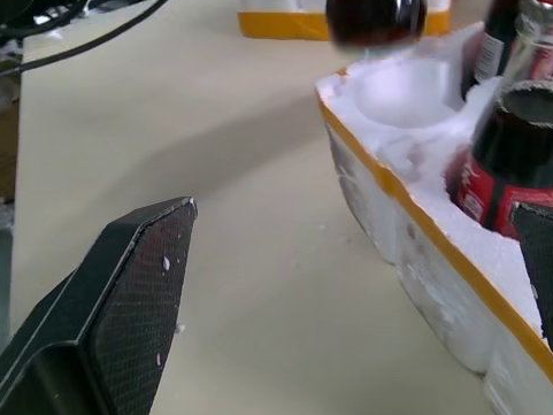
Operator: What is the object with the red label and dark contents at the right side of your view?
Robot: A bottle of cola
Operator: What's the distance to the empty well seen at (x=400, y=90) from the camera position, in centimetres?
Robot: About 28.6cm.
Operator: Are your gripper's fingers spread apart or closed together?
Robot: Spread apart
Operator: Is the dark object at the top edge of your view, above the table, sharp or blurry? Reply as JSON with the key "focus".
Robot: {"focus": "blurry"}
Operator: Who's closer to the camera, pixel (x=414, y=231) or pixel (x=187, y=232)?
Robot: Pixel (x=187, y=232).
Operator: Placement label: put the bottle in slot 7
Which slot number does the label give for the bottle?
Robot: The label says the bottle goes in slot 7.
